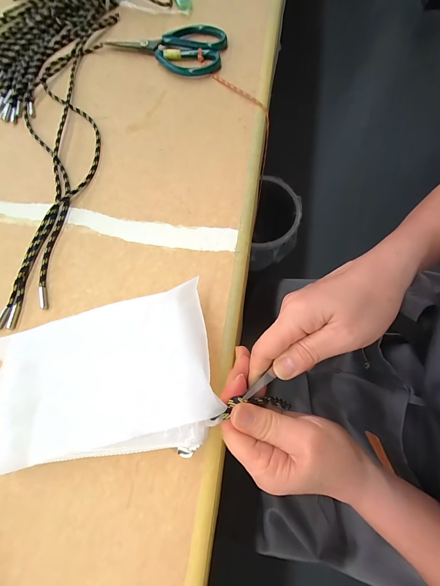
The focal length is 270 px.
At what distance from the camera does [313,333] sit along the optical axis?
0.210 metres

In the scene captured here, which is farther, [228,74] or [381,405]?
[228,74]

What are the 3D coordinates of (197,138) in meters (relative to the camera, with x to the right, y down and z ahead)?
(-0.030, -0.200, 0.352)

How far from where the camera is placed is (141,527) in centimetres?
21.6

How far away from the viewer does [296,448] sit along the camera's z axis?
0.645 feet

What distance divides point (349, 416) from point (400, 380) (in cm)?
8.3

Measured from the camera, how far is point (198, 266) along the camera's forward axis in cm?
28.9

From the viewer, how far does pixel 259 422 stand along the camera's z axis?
0.205 metres

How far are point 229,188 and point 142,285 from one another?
0.507 ft

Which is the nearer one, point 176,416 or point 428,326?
point 176,416

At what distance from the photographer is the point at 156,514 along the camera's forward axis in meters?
0.218

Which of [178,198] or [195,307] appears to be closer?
[195,307]

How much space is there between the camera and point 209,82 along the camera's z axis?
38.3 centimetres

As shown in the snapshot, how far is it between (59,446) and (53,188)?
0.933ft

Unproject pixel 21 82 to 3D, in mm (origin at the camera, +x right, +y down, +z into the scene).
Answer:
(-282, -300, 388)

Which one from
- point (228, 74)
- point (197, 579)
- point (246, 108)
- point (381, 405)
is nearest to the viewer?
point (197, 579)

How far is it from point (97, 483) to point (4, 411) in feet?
0.324

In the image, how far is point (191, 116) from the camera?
361mm

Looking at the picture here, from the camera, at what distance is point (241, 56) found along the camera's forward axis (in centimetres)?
38.7

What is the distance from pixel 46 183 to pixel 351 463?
16.75 inches

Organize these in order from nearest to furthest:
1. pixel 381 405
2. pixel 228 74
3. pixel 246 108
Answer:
pixel 381 405 < pixel 246 108 < pixel 228 74

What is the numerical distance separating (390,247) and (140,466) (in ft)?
0.903

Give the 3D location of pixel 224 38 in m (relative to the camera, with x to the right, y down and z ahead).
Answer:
(0.006, -0.372, 0.398)
